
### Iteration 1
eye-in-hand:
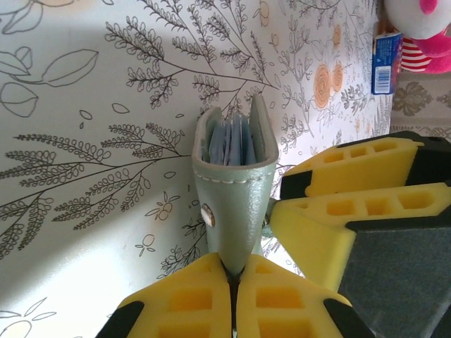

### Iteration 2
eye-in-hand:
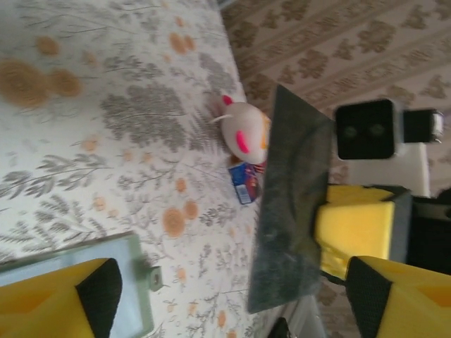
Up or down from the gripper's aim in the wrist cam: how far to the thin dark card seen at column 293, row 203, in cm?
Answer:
0.9 cm up

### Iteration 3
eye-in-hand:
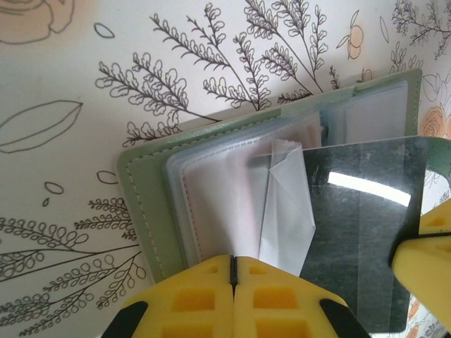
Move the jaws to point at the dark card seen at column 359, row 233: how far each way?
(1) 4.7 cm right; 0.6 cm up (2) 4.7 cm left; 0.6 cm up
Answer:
1
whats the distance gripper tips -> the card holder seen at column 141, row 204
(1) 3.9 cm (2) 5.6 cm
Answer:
1

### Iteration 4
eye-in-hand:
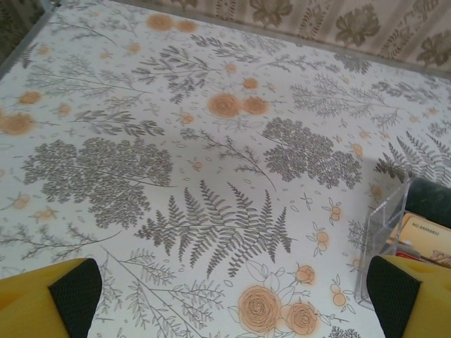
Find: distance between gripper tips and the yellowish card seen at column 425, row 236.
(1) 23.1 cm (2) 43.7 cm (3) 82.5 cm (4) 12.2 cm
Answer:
1
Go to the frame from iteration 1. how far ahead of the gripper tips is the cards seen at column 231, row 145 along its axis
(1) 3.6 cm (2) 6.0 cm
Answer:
1
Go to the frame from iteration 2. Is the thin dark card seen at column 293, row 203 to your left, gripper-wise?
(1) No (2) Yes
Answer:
1
